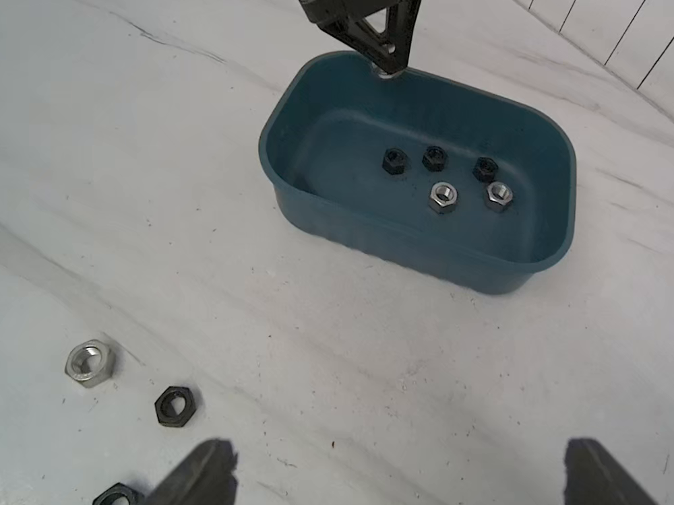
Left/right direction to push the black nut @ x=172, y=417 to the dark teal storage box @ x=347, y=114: right.
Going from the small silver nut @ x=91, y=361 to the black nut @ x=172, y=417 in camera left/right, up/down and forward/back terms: 61 millimeters right, 27 millimeters down and 17 millimeters back.
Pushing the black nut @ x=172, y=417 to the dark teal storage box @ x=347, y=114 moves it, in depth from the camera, farther
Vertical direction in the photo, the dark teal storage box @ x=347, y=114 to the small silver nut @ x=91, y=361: down.
